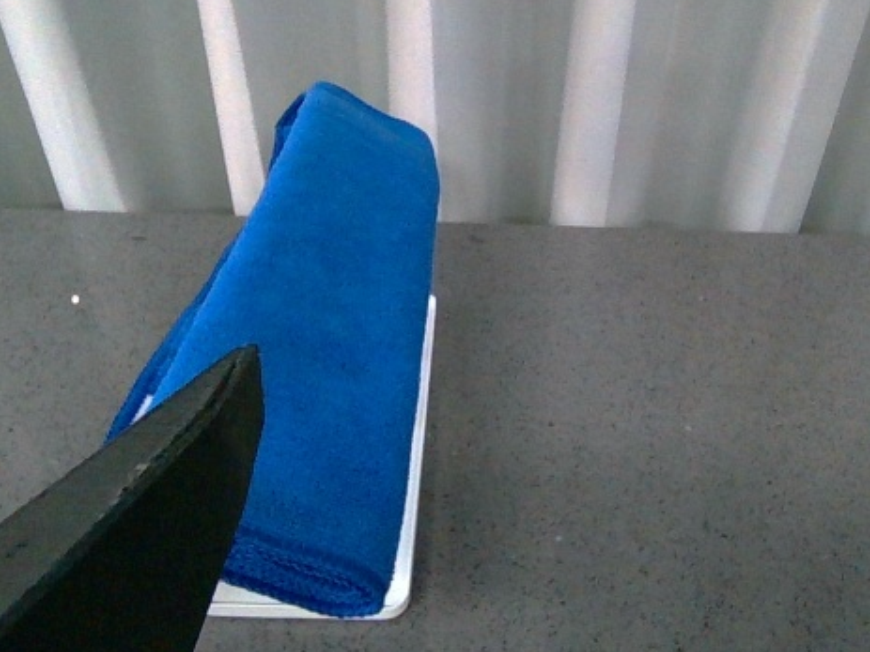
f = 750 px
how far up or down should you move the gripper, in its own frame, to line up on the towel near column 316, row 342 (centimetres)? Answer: down: 13.9 centimetres
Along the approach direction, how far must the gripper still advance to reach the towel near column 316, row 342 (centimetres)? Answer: about 17.8 centimetres
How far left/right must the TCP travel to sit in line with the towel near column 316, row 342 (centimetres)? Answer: left: 8.5 centimetres
